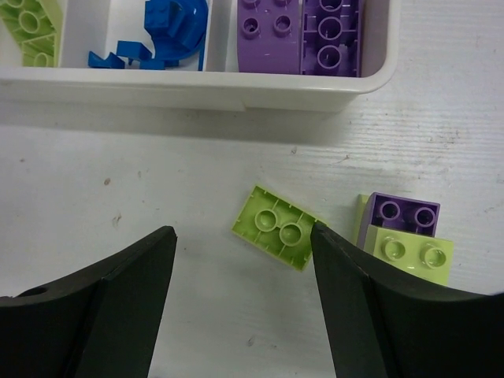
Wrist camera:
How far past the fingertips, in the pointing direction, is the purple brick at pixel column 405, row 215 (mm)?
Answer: 5 mm.
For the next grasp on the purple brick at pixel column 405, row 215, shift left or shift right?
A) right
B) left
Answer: A) right
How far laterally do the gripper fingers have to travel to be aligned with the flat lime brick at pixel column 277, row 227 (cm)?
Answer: 1.9 cm to the right.
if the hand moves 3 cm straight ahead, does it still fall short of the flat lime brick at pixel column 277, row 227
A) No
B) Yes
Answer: A) No
